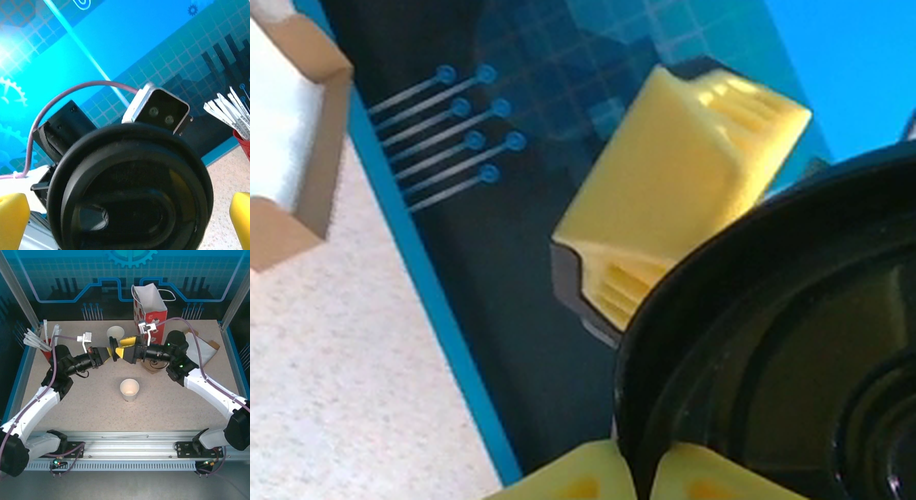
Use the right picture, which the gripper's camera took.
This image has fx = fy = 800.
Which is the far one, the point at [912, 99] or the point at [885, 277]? The point at [912, 99].
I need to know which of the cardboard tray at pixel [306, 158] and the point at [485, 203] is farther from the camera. The point at [485, 203].
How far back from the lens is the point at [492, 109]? Roughly 0.803m.
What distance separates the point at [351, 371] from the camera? Roughly 0.634m.
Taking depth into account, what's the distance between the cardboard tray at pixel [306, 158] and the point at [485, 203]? Roughly 0.213m.
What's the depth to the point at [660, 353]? Roughly 0.089m.
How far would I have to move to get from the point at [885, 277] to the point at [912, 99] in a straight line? Roughly 0.675m.
